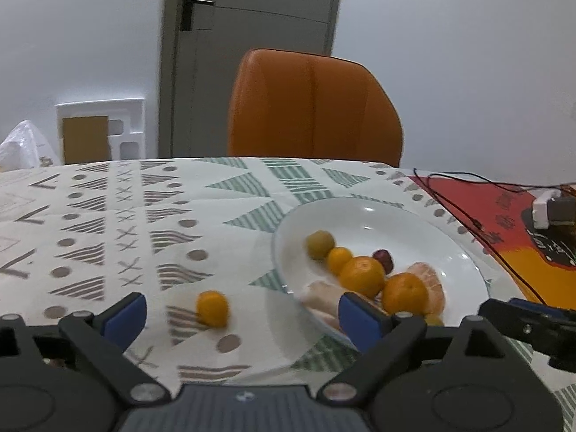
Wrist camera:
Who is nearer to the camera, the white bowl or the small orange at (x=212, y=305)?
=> The small orange.
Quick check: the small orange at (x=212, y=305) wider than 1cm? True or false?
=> True.
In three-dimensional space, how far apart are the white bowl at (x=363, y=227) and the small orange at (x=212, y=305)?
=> 18.8cm.
